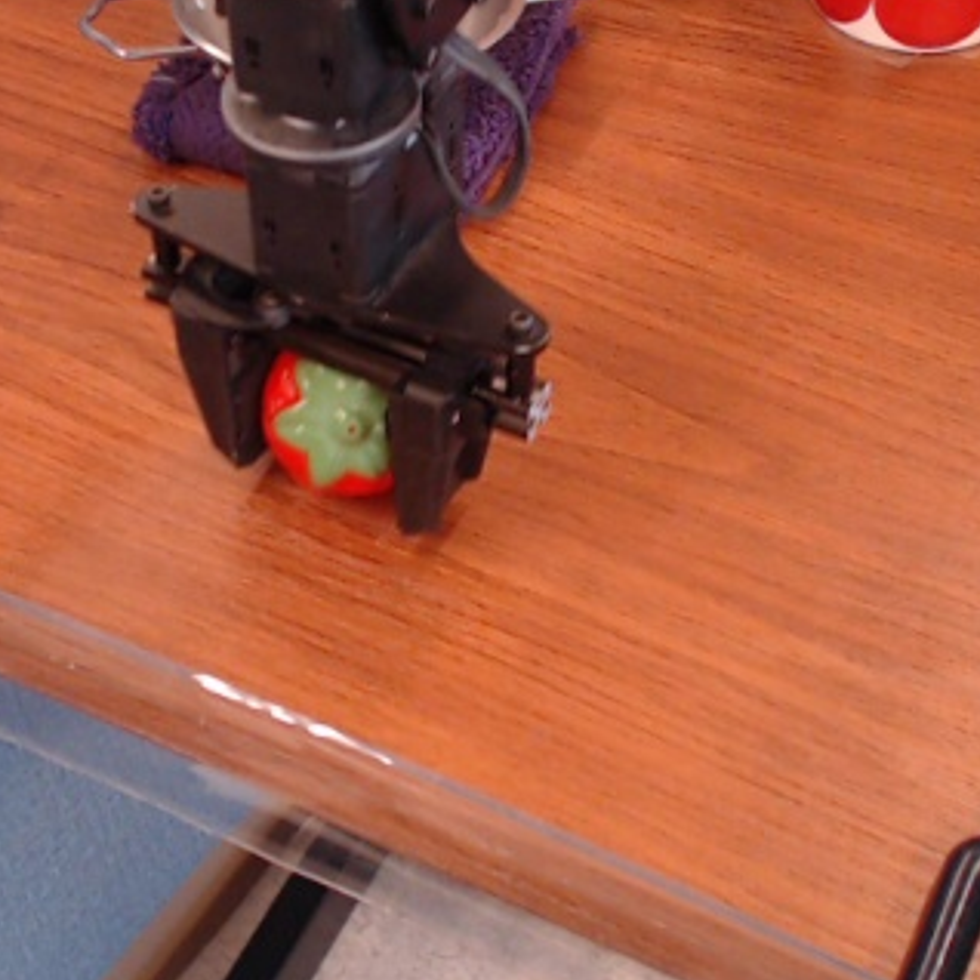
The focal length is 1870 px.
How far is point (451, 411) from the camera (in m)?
0.399
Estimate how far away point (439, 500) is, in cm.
42.2
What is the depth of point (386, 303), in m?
0.398
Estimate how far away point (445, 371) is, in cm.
40.3
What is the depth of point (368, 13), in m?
0.353
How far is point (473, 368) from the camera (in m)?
0.400
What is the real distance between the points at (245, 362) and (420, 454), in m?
0.054
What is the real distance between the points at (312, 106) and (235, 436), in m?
0.110
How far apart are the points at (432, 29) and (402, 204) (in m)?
0.046
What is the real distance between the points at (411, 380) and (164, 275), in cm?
6.8
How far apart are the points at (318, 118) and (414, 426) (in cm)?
7.6
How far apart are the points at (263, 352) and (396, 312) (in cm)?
6.1
